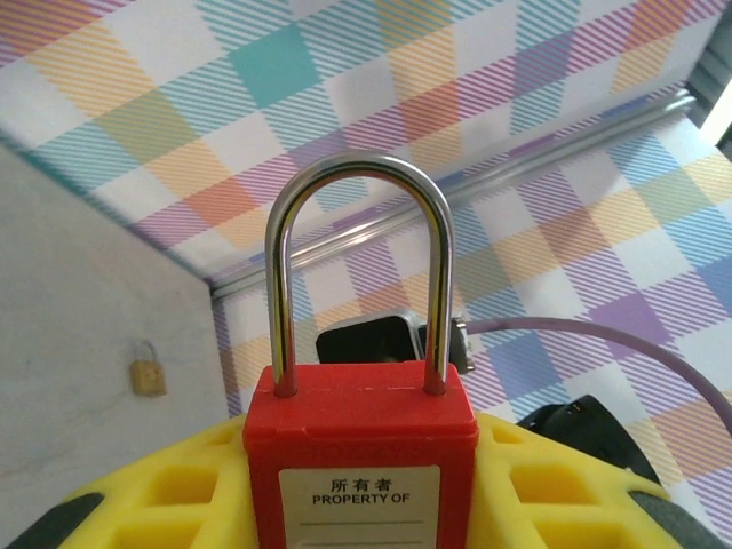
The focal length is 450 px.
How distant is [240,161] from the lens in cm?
64.3

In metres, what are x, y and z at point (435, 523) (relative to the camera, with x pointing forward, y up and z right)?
(0.078, -0.043, 0.013)

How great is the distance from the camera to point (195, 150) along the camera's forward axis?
601 mm

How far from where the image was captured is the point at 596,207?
2.580 ft

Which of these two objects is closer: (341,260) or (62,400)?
(62,400)

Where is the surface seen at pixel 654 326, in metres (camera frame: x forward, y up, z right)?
(0.690, -0.078, 0.458)

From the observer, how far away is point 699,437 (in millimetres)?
622

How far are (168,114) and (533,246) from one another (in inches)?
24.05

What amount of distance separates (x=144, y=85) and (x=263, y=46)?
0.461 ft

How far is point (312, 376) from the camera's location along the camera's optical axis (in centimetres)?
8.7

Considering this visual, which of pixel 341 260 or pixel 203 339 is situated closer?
pixel 203 339

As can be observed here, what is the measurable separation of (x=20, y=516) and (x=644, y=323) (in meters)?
0.798

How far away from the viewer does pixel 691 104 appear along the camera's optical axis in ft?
2.624

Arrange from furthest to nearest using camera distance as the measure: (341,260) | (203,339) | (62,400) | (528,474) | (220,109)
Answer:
(341,260) → (203,339) → (220,109) → (62,400) → (528,474)

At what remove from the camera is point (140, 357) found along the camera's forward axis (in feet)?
1.837

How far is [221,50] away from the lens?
0.496 metres

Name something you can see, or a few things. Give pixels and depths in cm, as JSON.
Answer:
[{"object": "white label", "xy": [360, 503], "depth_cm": 7.6}, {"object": "red padlock", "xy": [360, 463], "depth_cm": 7.3}]

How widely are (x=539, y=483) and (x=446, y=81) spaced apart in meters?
0.644
